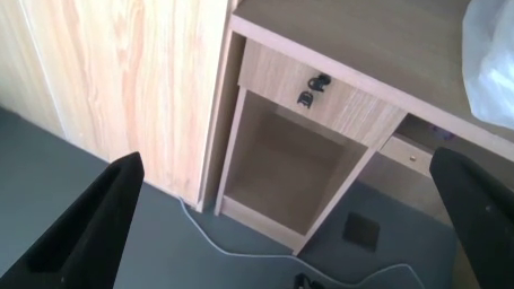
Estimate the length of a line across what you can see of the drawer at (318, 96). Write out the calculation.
Real size ≈ 23.6 cm
Edges: (243, 61), (374, 123)
Apparent size = √((374 - 243)² + (123 - 61)²) = 145 px
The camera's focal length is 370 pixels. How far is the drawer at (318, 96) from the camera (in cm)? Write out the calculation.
Distance from the camera = focal length × real size / apparent size = 370 × 23.6 / 145 = 60.2 cm
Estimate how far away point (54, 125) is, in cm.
99.7
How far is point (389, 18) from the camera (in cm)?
62.1
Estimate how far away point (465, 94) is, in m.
0.551
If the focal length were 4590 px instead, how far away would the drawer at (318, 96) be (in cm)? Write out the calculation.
Distance from the camera = focal length × real size / apparent size = 4590 × 23.6 / 145 = 747.1 cm
